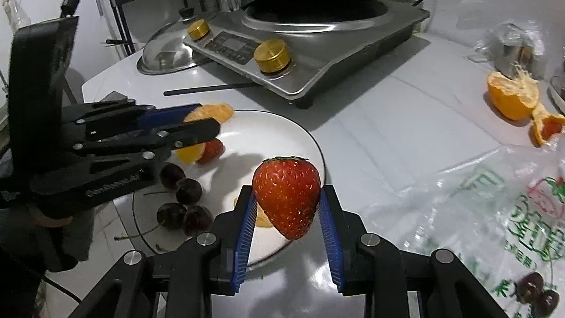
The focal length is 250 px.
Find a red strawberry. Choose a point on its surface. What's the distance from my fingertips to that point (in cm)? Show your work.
Where the fingertips would meet: at (288, 195), depth ≈ 12.9 cm
Red strawberry: at (284, 184), depth ≈ 10.7 cm
Forward = object depth - fingertip depth = 10.7 - 12.9 = -2.2 cm
Right of the fingertips ≈ -0.2 cm
Down from the fingertips ≈ -1.1 cm
Total distance = √(forward² + right² + down²) = √((-2.2)² + (-0.2)² + (-1.1)²) = 2.5 cm
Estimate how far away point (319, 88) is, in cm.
32.4
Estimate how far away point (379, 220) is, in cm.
19.4
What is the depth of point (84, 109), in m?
0.16
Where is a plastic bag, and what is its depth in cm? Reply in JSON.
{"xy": [488, 209], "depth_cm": 16.4}
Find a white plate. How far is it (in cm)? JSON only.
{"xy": [255, 136], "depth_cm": 27.5}
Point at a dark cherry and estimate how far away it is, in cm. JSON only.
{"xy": [172, 173], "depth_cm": 22.3}
